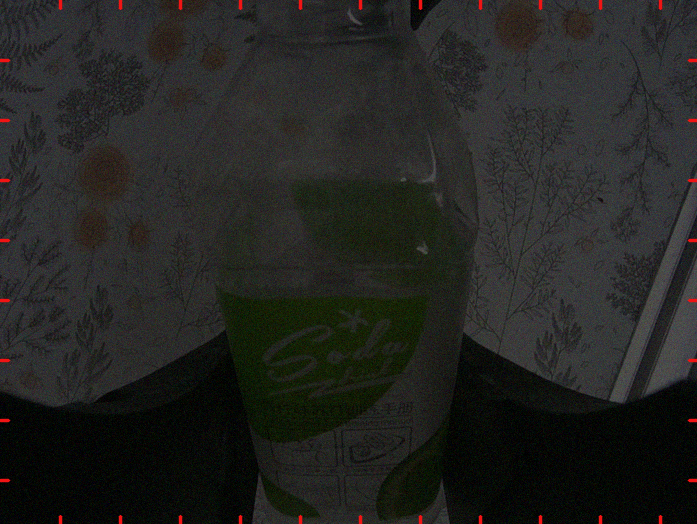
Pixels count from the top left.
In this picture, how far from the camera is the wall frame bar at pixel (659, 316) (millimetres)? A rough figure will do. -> 269 mm
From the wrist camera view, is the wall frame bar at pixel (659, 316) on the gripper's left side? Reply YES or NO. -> NO
